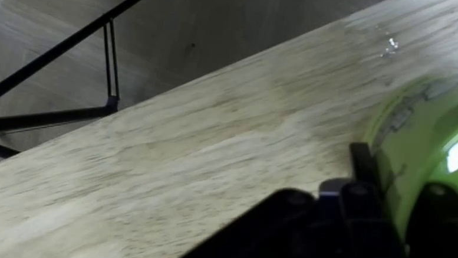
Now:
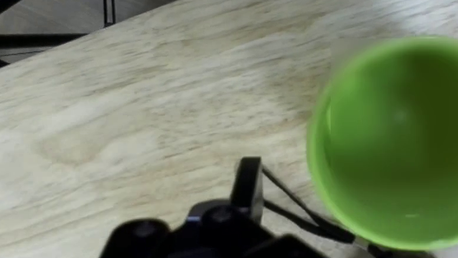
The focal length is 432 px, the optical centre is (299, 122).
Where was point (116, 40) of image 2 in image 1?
[78, 145]
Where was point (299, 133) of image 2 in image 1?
hidden
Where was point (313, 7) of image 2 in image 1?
[283, 104]
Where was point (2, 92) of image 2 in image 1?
out of view
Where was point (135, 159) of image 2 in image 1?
out of view
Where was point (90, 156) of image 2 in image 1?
out of view
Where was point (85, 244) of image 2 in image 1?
out of view
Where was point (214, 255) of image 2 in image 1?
on the gripper
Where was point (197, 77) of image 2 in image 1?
[163, 181]
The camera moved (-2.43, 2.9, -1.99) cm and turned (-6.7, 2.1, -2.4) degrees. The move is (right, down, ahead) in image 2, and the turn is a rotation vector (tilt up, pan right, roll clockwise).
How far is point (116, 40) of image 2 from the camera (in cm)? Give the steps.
In image 1: (78, 145)
Lens distortion: small
Corrected for the turn = (78, 145) rotated by (6.7, -2.1, 2.4) degrees = (57, 85)
Disparity in x = 57 − 116 = -59 px
Pixels from centre = 57 − 299 = -242 px
Depth = (focal length × move right − pixels from centre × move ahead) ÷ disparity = (432 × (-2.43) − (-242) × (-1.99)) ÷ (-59) = (-1049.76 − 481.58) ÷ (-59) = -1531.34 ÷ (-59) = 26.0 cm
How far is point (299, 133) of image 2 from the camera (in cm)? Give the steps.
In image 1: hidden, so can't triangulate
Depth ≈ 26.6 cm
